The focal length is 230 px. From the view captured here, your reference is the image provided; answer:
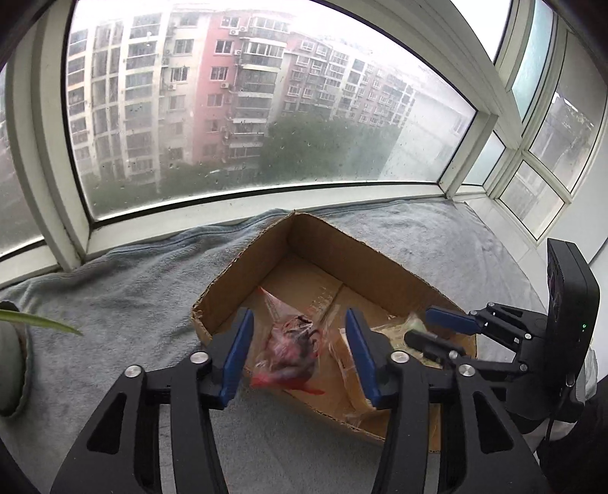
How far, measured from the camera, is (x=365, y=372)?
76 millimetres

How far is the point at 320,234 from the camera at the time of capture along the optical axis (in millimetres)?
261

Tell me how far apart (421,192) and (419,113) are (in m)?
0.226

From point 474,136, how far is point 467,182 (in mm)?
390

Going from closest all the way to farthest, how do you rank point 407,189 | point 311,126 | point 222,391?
point 222,391
point 311,126
point 407,189

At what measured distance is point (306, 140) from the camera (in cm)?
30.4

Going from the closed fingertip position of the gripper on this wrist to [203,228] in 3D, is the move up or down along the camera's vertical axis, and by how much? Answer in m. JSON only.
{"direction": "up", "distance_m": 0.064}

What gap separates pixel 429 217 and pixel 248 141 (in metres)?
0.431

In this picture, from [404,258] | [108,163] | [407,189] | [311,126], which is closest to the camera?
[108,163]

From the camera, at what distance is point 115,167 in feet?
0.615

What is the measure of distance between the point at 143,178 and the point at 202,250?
0.116m

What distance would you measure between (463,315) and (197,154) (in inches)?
13.14

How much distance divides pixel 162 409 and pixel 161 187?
242 mm

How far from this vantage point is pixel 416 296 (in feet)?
0.793

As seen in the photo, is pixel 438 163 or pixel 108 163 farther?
pixel 438 163

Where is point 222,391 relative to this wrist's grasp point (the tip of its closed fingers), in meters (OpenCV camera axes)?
(-0.025, 0.011, -0.067)

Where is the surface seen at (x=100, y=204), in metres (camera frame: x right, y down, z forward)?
(-0.241, -0.059, 0.203)

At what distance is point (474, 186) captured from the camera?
847 millimetres

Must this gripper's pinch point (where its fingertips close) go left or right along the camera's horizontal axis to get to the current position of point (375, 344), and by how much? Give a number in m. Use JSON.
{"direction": "right", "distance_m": 0.030}

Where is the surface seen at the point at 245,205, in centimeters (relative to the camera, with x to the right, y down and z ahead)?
(-7.4, -6.4, 31.0)

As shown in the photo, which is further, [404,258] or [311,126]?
[404,258]

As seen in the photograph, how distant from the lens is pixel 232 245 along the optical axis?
0.270m

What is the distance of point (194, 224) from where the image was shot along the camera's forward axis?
10.53 inches

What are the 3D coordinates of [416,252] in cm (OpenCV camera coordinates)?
(20.3, 0.0, 37.1)

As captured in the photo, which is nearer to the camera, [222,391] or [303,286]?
[222,391]

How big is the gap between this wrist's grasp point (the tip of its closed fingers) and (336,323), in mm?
122

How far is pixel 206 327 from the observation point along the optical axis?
7.01 inches
